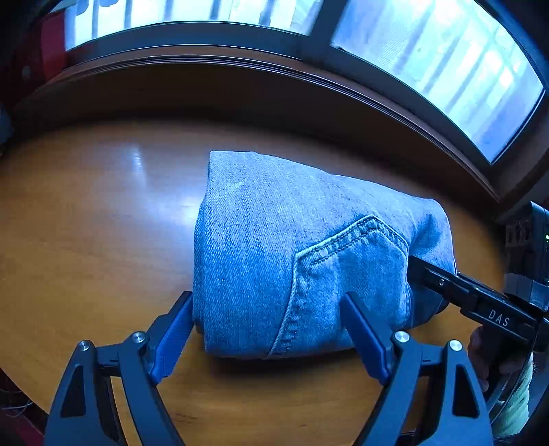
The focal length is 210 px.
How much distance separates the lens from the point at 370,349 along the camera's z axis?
72 mm

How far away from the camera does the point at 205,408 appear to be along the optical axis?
0.118 metres

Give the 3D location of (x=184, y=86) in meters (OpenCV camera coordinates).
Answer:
(-0.111, -0.185, 0.206)

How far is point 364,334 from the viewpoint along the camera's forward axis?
80 millimetres

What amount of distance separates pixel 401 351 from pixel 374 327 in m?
0.018

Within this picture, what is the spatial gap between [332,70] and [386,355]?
36.5cm

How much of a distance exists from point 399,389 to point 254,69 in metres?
0.293

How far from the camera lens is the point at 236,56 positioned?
19.5 centimetres

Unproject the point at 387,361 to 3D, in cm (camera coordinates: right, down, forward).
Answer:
(4.3, 4.9, 6.0)

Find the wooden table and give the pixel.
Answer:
(96, 240)

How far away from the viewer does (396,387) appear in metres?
0.044

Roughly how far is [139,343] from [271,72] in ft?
0.904

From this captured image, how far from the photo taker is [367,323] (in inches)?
3.22

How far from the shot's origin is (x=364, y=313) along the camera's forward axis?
0.088 m

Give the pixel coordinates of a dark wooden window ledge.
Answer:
(240,89)

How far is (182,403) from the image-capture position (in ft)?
0.374
